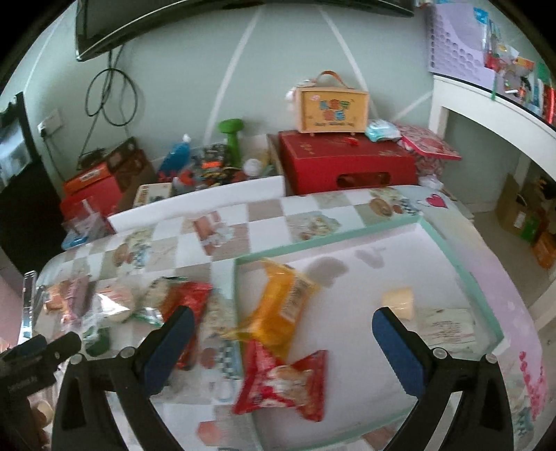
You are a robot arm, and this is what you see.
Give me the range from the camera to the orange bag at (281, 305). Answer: 19.6cm.
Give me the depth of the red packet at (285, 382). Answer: 14.2cm.
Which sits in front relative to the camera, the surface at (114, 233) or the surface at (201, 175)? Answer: The surface at (114, 233).
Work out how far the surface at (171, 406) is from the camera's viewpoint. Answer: 16.1cm.
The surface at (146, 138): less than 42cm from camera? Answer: No.
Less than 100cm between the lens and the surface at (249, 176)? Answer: Yes.
